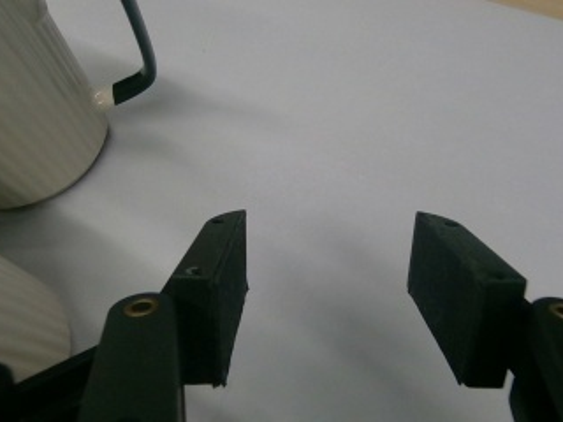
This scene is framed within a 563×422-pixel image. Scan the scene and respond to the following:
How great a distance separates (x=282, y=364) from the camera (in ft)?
0.49

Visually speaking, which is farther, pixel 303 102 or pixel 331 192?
pixel 303 102

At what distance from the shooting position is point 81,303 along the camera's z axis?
16.7 centimetres

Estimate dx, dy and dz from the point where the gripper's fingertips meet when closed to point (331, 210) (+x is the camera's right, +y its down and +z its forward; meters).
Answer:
(0.012, -0.007, 0.072)

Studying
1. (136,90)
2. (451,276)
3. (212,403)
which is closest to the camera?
(451,276)

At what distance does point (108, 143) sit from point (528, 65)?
25.1cm

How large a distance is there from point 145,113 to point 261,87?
69mm

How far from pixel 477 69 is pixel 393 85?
2.13 inches

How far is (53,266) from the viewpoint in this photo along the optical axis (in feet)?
0.58

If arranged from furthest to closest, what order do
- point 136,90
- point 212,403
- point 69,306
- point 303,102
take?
point 303,102 → point 136,90 → point 69,306 → point 212,403

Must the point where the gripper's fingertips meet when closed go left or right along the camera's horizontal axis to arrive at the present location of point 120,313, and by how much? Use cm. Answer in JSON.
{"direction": "left", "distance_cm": 4.0}

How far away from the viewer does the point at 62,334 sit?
15.1 cm

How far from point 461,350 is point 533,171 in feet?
0.51

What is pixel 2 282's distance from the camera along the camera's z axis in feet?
0.41

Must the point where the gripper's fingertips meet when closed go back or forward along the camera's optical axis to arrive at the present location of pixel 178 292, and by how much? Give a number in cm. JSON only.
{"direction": "back", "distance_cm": 4.0}

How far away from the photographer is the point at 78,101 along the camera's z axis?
0.580ft

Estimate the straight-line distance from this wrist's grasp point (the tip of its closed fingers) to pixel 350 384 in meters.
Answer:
0.07

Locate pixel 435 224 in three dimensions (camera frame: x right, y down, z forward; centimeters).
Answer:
(3.7, 0.3, 9.2)

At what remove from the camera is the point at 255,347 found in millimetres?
154

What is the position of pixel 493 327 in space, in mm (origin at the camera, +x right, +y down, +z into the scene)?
(40, 22, 70)

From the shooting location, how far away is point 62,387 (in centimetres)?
6.5

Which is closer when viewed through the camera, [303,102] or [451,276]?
[451,276]

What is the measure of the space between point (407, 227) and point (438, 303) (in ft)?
0.32

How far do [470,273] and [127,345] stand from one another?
62 mm

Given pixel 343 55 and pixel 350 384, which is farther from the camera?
pixel 343 55

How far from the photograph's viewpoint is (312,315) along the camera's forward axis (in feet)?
0.52

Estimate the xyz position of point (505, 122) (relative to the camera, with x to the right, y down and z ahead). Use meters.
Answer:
(0.124, -0.049, 0.206)
